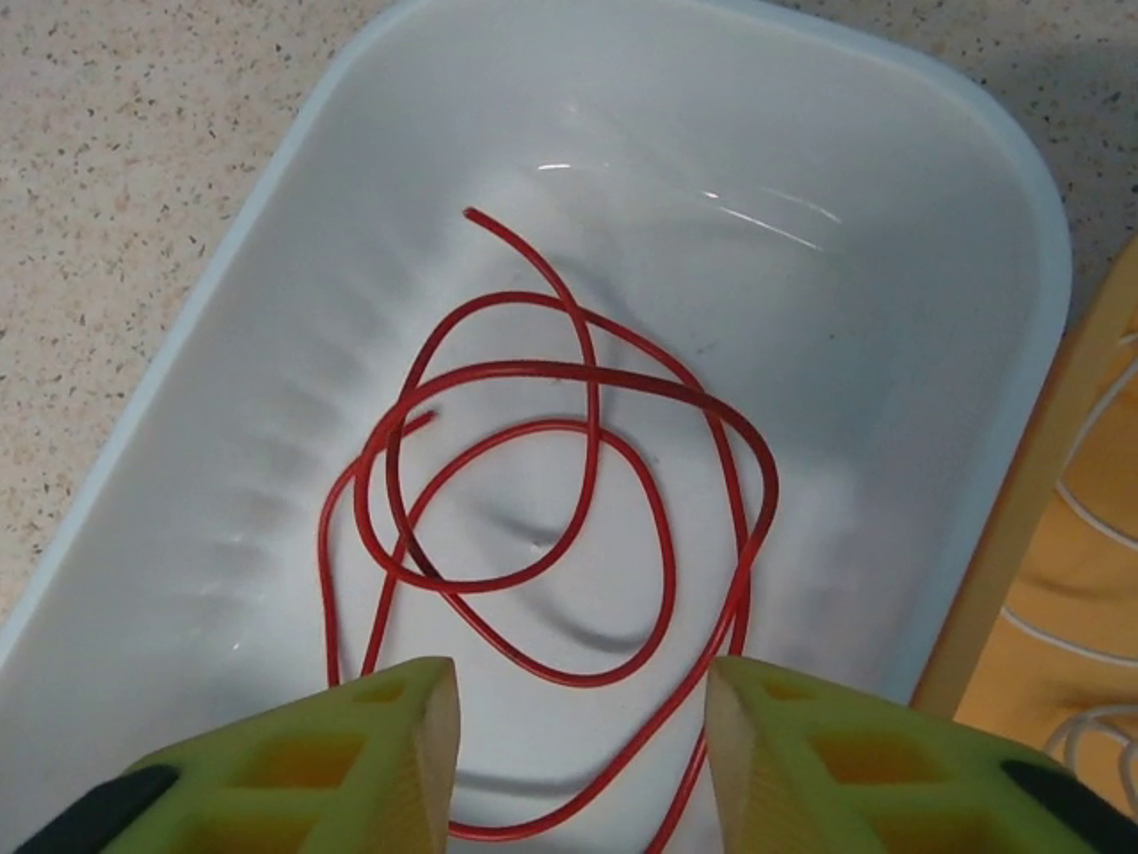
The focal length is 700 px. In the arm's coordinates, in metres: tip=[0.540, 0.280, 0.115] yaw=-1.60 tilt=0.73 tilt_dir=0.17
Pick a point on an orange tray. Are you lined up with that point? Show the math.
Orange tray: pixel (1067, 589)
Going straight down, the gripper lands at: (642, 656)
Error right in the image ≈ 0.102 m
Error up in the image ≈ 0.015 m
Image right, in the arm's axes = (cos(yaw), sin(yaw)) = (cos(-1.60), sin(-1.60)) = (-0.029, -1.000)
Image up, in the arm's axes = (-sin(yaw), cos(yaw)) = (1.000, -0.029)
Move = error right × image right + error up × image up = 0.102 × (-0.029, -1.000) + 0.015 × (1.000, -0.029) = (0.012, -0.102) m
Target = tip + move = (0.540, 0.280) + (0.012, -0.102) = (0.552, 0.178) m
Distance to move = √(0.012² + (-0.102)²) = 0.103 m
Lined up (within 0.02 m)? 0.103 ≥ 0.02, so no
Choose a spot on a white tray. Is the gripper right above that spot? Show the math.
White tray: pixel (854, 214)
Going straight down, the gripper lands at: (642, 656)
Error right in the image ≈ 0.058 m
Error up in the image ≈ 0.106 m
Image right, in the arm's axes = (cos(yaw), sin(yaw)) = (cos(-1.60), sin(-1.60)) = (-0.029, -1.000)
Image up, in the arm's axes = (-sin(yaw), cos(yaw)) = (1.000, -0.029)
Move = error right × image right + error up × image up = 0.058 × (-0.029, -1.000) + 0.106 × (1.000, -0.029) = (0.104, -0.061) m
Target = tip + move = (0.540, 0.280) + (0.104, -0.061) = (0.644, 0.219) m
Distance to move = √(0.104² + (-0.061)²) = 0.121 m
Lined up (within 0.02 m)? 0.121 ≥ 0.02, so no
